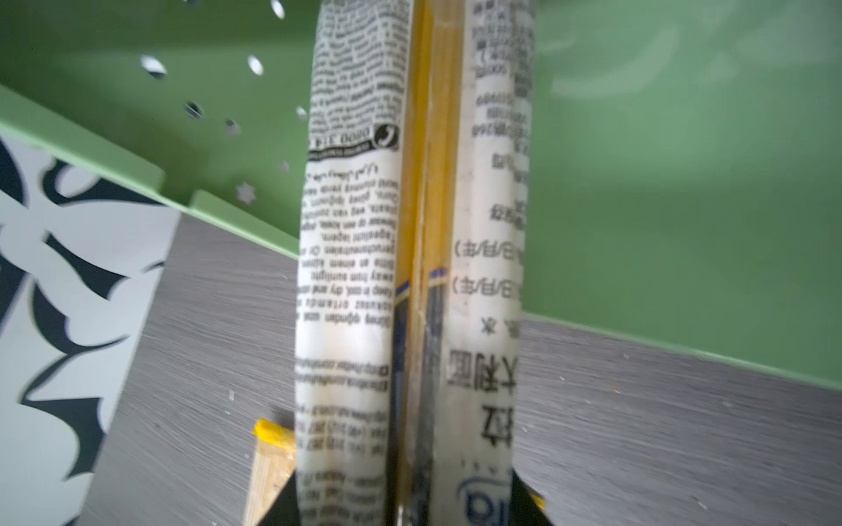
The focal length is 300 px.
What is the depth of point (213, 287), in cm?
42.1
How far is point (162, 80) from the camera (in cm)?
11.0
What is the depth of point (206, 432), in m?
0.356
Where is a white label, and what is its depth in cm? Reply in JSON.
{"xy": [361, 57], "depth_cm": 7.7}
